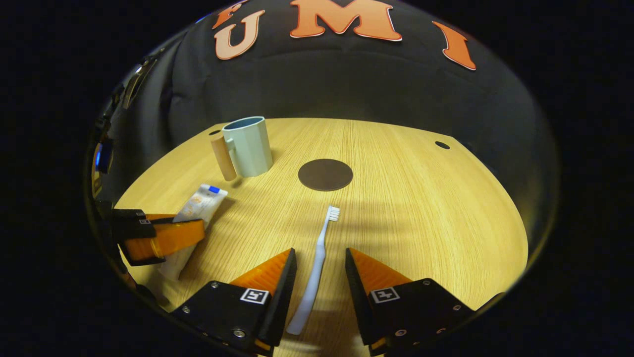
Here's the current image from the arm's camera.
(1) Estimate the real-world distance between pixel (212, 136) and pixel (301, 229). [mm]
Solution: Estimated: 538 millimeters.
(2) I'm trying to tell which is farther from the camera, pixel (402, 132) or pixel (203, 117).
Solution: I think pixel (203, 117).
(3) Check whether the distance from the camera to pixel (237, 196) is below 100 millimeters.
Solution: no
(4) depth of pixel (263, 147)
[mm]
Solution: Its depth is about 245 millimeters.
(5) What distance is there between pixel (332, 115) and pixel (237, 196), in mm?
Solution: The distance is about 451 millimeters.
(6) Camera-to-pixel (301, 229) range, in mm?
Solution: 178 millimeters, roughly.
